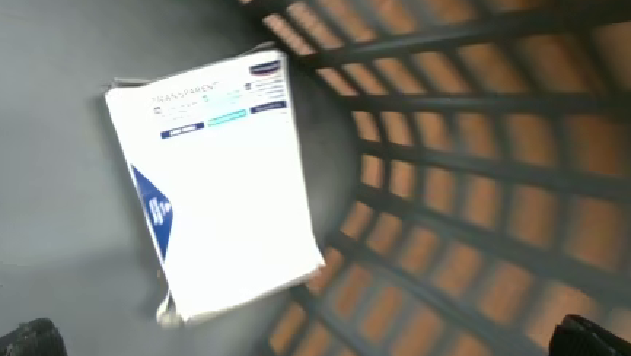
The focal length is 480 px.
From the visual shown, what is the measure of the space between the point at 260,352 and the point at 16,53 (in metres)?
0.182

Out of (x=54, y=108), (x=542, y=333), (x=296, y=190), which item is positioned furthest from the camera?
(x=296, y=190)

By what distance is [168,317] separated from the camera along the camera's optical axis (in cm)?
23.8

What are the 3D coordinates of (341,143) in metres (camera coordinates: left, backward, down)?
(-0.014, -0.264, -0.019)

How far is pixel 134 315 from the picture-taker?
231 millimetres

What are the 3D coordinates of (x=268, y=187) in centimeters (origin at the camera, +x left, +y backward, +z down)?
(2.5, -25.0, 0.5)

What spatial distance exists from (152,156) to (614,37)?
0.186m

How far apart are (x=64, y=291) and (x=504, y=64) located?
207 mm

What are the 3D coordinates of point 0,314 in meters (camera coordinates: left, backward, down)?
(0.138, -0.205, 0.060)

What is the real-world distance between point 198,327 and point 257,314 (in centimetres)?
3.1

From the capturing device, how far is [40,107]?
0.659ft

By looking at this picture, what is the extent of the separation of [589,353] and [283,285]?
0.191 metres

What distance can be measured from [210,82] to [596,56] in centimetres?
16.1

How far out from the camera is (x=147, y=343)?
23.6 cm

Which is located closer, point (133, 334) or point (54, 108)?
point (54, 108)

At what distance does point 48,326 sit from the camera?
0.088 m

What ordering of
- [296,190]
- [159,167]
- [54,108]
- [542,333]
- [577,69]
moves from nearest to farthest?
[577,69] → [542,333] → [54,108] → [159,167] → [296,190]

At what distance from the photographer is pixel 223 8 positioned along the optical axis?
0.224 meters

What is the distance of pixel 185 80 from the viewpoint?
0.222m

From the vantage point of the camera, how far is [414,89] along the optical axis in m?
0.198

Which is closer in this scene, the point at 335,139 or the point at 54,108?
the point at 54,108

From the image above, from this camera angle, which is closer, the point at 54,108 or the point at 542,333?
the point at 542,333

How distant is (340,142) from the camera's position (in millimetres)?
263
